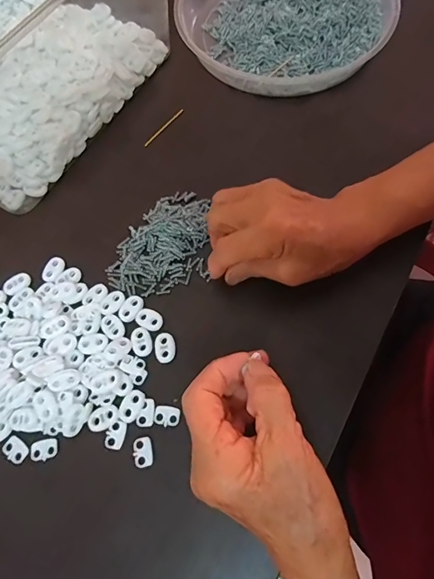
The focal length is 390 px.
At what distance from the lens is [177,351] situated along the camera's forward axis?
317mm

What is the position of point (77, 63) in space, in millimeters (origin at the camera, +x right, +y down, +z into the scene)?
(-142, -230, 377)

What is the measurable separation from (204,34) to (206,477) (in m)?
0.44

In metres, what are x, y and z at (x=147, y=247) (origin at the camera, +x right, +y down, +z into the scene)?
(-0.059, -0.038, 0.339)

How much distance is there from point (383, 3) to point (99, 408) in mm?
480

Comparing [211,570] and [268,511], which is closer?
[268,511]

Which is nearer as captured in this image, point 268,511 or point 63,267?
point 268,511

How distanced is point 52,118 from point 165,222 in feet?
0.50

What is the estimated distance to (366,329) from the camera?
321 mm

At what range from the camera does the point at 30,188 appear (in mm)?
364

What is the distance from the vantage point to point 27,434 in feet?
1.00

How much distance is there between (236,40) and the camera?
0.41m

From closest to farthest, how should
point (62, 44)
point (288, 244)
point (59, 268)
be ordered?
point (288, 244)
point (59, 268)
point (62, 44)

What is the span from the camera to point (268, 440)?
0.692ft

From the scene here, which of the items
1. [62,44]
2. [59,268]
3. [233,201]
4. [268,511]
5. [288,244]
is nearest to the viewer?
[268,511]

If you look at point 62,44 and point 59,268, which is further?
point 62,44

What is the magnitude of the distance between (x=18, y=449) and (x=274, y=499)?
19.6 cm

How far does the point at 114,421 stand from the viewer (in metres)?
0.30

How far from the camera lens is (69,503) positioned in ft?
0.95

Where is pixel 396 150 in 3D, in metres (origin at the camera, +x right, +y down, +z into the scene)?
(0.187, -0.144, 0.385)

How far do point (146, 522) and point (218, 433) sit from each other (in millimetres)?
121

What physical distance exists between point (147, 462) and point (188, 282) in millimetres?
134

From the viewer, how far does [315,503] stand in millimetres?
208
